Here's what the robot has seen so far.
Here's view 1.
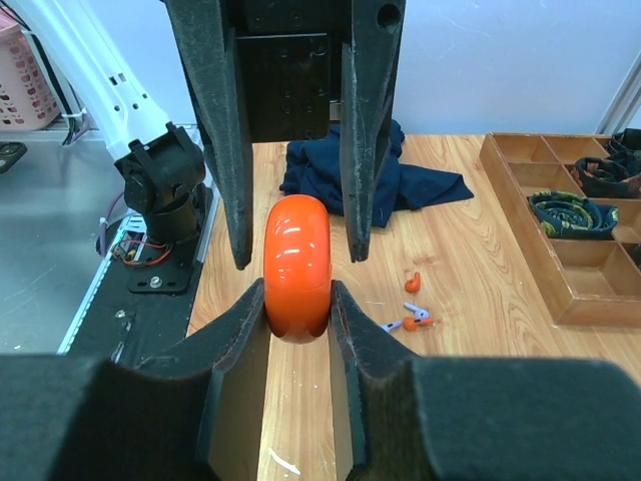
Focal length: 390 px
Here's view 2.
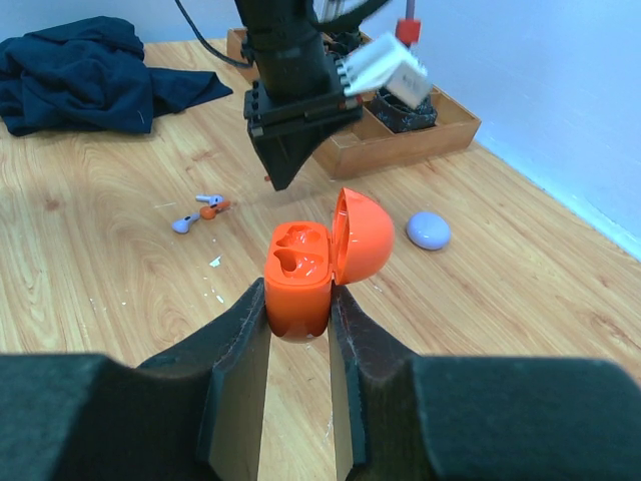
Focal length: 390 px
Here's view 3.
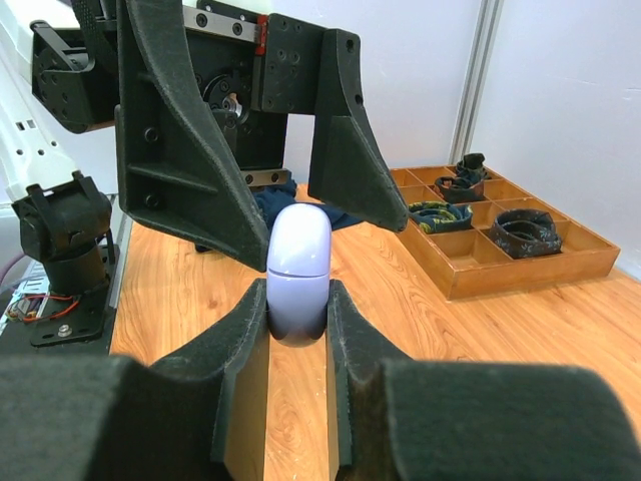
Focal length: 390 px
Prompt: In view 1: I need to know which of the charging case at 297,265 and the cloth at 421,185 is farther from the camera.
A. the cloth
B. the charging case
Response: A.

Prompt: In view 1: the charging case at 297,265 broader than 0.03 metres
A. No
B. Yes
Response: A.

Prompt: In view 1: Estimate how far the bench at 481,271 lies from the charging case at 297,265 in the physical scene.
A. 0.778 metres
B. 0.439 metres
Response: B.

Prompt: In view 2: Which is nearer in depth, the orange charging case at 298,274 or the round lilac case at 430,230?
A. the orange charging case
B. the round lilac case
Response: A.

